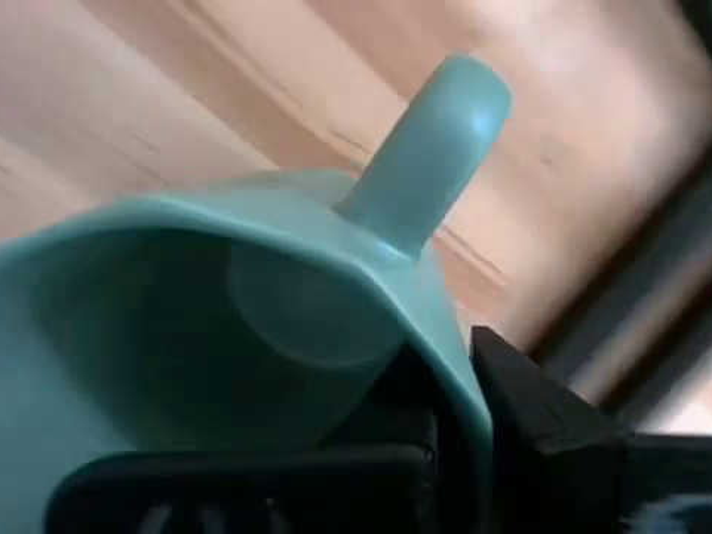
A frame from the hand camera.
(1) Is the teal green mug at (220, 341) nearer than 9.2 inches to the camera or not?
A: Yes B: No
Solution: A
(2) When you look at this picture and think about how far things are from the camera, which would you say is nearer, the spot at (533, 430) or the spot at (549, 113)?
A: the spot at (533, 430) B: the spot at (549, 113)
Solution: A
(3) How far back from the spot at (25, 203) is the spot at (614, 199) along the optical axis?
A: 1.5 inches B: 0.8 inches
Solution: A
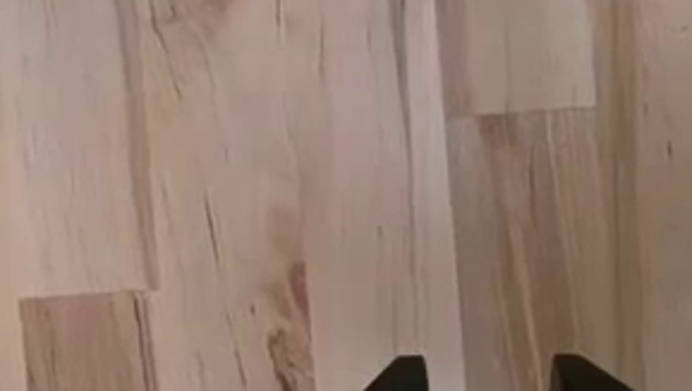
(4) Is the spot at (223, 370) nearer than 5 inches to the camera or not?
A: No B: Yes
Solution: A
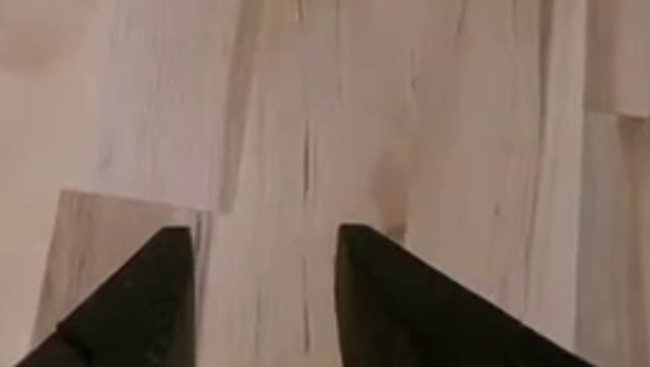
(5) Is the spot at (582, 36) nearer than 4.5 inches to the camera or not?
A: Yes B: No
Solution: B
